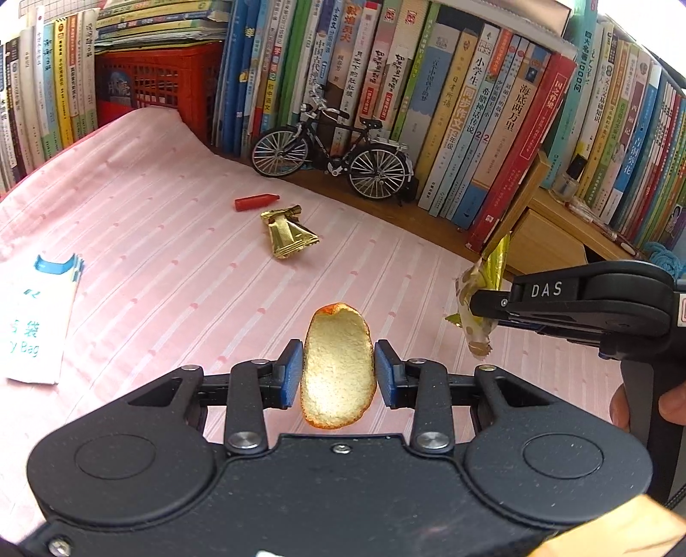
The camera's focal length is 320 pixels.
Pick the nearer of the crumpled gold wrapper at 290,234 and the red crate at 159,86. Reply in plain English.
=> The crumpled gold wrapper sits closer.
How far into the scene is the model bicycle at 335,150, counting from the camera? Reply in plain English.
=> The camera is 360 mm from the model bicycle at 335,150.
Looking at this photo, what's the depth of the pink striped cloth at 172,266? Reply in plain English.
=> About 244 mm.
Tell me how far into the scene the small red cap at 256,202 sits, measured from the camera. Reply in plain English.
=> 309 mm from the camera.
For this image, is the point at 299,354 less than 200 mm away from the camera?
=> Yes
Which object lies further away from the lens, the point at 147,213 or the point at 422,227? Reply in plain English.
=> The point at 422,227 is more distant.
